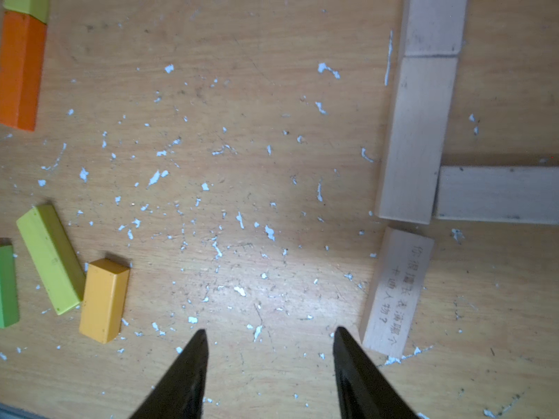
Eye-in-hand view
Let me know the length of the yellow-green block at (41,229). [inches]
3.5 inches

